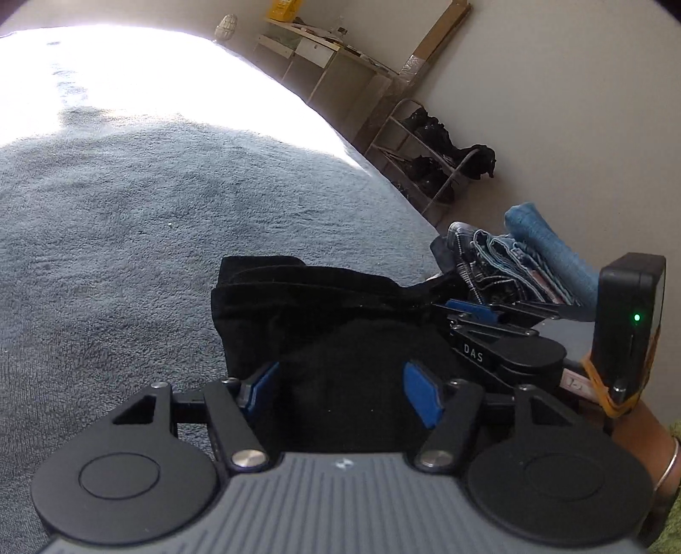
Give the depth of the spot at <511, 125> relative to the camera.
around 1079 mm
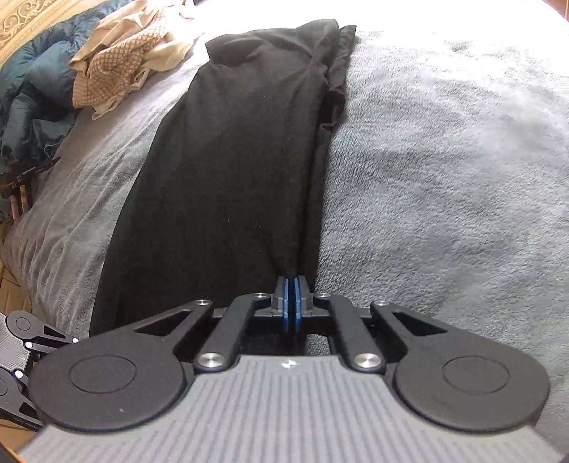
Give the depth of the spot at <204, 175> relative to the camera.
around 239 mm
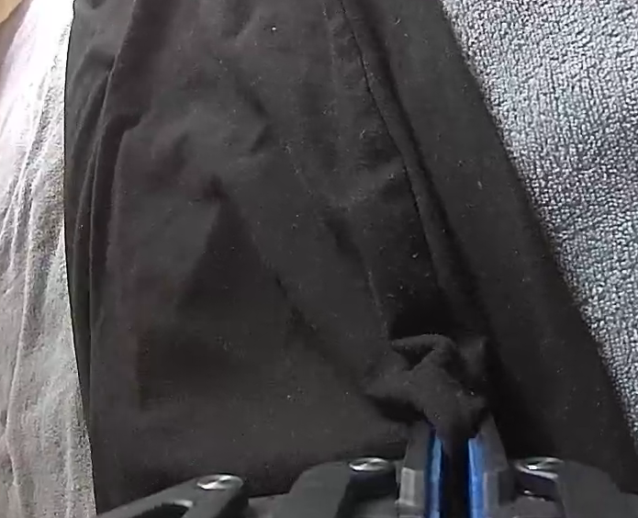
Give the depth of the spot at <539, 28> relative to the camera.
around 179 mm
